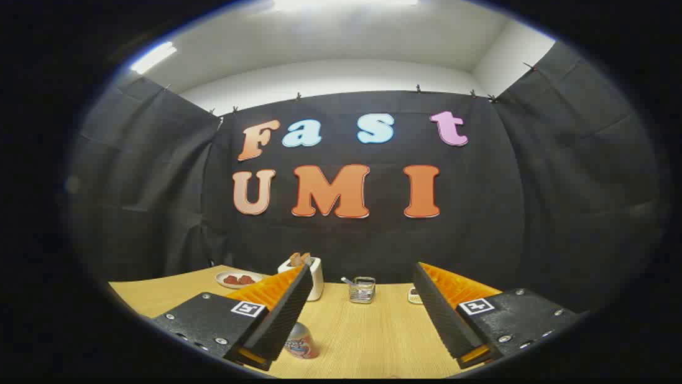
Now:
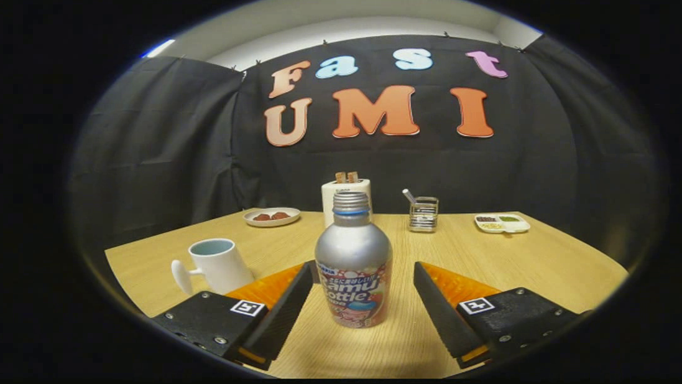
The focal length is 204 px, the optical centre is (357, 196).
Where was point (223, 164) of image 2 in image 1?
[193, 220]
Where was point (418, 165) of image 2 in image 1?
[366, 244]
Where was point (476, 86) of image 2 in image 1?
[431, 160]
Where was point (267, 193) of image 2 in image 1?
[233, 252]
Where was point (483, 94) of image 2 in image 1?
[436, 170]
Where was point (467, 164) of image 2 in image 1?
[412, 243]
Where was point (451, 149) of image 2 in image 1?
[397, 229]
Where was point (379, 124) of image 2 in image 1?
[333, 206]
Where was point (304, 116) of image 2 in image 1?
[267, 188]
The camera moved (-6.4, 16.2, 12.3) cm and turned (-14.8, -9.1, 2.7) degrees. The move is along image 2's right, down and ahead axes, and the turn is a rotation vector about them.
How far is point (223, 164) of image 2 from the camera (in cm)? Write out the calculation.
In image 1: (193, 220)
Lens distortion: too large to triangulate
Estimated depth ≈ 101.2 cm
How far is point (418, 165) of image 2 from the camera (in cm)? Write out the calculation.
In image 1: (366, 244)
Lens distortion: too large to triangulate
Estimated depth ≈ 85.0 cm
